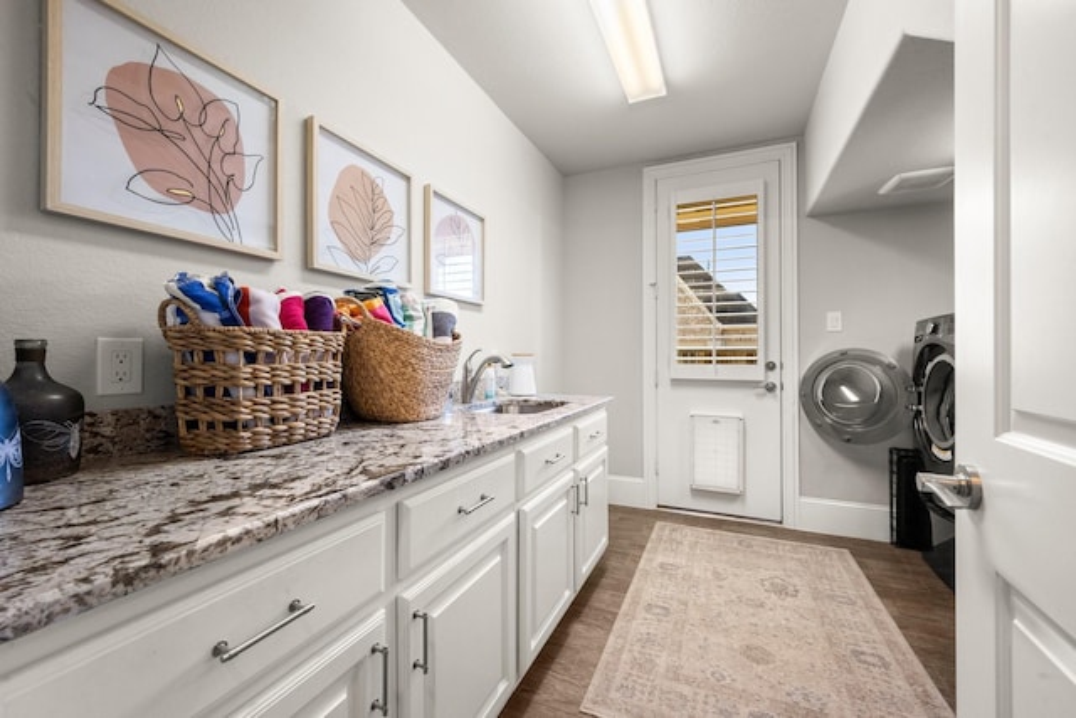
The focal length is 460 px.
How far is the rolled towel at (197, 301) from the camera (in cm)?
91.4
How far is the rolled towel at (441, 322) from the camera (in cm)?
158.7
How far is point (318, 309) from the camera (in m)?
1.158
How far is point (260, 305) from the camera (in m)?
0.987
